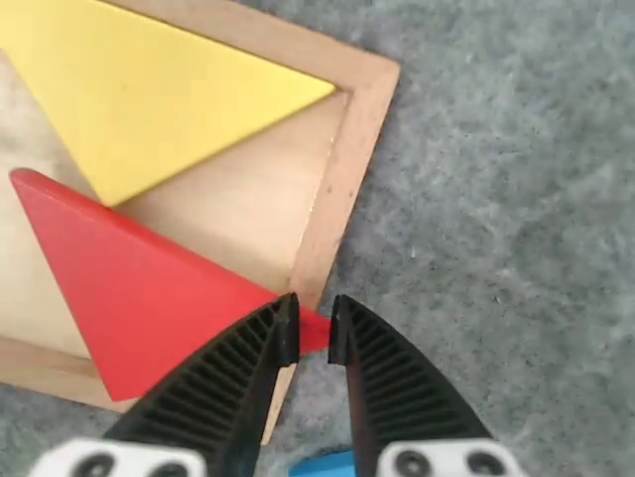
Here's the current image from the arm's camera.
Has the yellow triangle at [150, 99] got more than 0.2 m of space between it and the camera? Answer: No
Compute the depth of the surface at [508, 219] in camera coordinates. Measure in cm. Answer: Roughly 13.2 cm
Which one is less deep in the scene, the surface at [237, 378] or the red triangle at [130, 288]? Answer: The surface at [237, 378]
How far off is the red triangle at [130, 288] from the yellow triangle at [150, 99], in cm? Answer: Roughly 4.9 cm
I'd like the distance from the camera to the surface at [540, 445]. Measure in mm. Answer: Roughly 154 mm
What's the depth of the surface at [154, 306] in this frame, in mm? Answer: Roughly 120 mm
